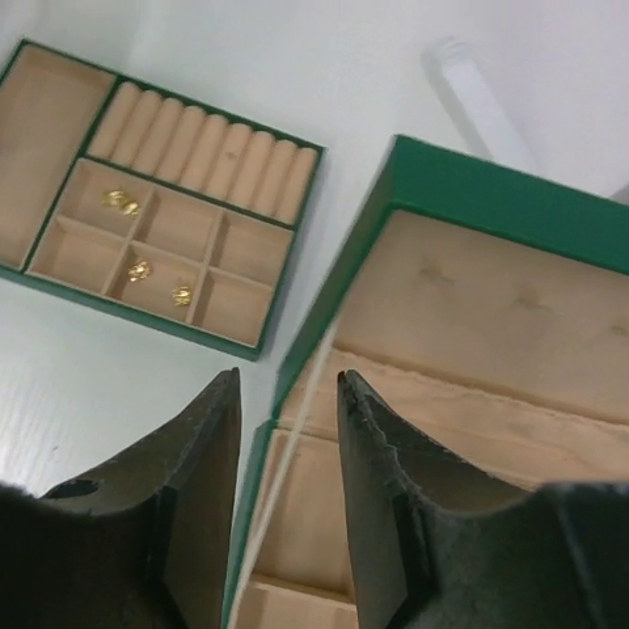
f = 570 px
The tray at pixel x=9, y=197 lies roughly 295 mm from the fingertips.
Measured along the approach axis, the fingertips are short of the green box at pixel x=553, y=302 by 51 mm.
For the fingers to line up with the green box at pixel x=553, y=302, the hand should shift 96 mm to the right.
